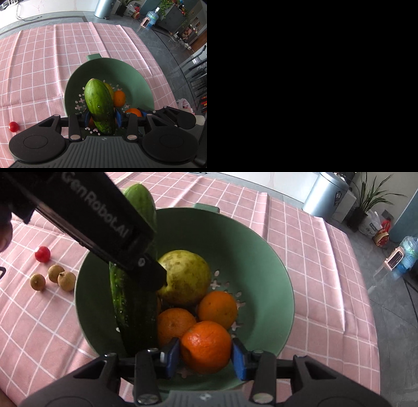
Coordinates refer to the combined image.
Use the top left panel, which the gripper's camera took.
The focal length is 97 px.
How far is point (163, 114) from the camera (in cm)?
15.7
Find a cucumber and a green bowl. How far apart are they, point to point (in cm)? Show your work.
Cucumber: pixel (100, 104), depth ≈ 10.7 cm
Green bowl: pixel (136, 77), depth ≈ 23.5 cm
Offset in the image plane ≈ 9.5 cm
Depth offset = 23.5 - 10.7 = 12.8 cm
Straight-line distance = √(offset in the image plane² + depth offset²) = √(9.5² + 12.8²) = 15.9 cm
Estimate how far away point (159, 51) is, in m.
1.347
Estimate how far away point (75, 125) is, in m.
0.076
